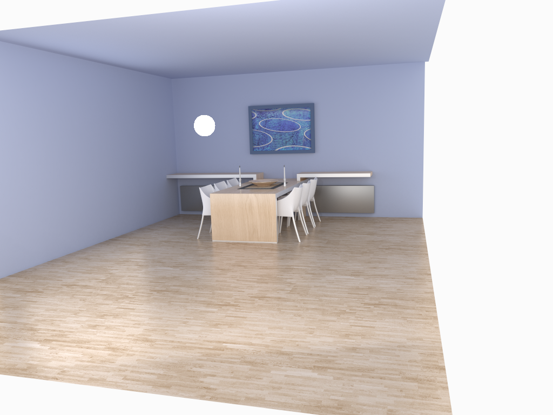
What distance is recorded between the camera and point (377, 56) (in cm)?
743

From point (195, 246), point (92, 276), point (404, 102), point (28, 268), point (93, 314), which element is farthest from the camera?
point (404, 102)

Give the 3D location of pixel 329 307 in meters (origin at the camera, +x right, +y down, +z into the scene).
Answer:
(0.47, 0.89, 4.29)

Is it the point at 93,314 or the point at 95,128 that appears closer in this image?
the point at 93,314

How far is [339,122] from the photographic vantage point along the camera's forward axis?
870cm

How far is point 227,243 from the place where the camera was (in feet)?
22.9

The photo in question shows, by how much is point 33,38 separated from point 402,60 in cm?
545

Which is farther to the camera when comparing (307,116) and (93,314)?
(307,116)

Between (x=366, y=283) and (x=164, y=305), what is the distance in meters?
2.03

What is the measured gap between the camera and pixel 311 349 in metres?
3.45

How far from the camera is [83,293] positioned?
490 centimetres

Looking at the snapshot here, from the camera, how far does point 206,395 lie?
9.44ft

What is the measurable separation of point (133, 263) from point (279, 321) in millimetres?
2742

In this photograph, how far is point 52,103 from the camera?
248 inches

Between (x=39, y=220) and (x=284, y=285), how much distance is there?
3364 millimetres

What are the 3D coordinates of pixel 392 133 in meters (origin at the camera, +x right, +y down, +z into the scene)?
(2.05, -1.32, 8.48)

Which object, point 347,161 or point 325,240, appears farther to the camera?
point 347,161

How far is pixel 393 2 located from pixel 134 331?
144 inches

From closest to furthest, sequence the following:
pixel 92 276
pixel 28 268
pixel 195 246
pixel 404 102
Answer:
pixel 92 276
pixel 28 268
pixel 195 246
pixel 404 102

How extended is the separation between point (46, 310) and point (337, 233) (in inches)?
170

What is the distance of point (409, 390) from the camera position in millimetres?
2870

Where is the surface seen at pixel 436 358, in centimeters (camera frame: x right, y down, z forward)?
(109, 103, 326)

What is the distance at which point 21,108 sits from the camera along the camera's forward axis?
5799 mm
